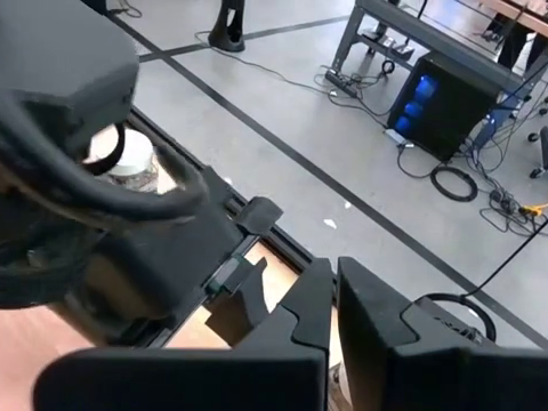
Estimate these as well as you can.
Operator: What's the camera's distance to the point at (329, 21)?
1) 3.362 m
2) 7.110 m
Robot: 1) 3.362 m
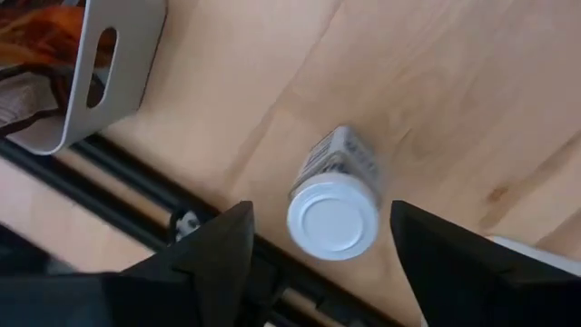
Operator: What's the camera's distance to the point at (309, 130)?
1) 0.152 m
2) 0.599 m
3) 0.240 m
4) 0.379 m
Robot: 3) 0.240 m
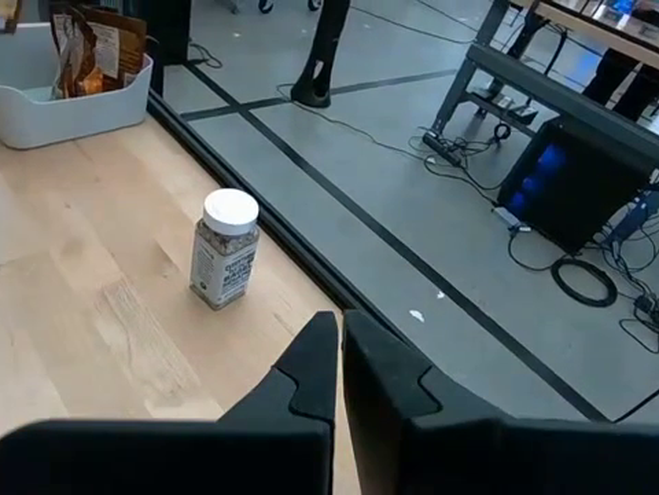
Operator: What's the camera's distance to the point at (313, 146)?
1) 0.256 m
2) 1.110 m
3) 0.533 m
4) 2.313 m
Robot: 4) 2.313 m
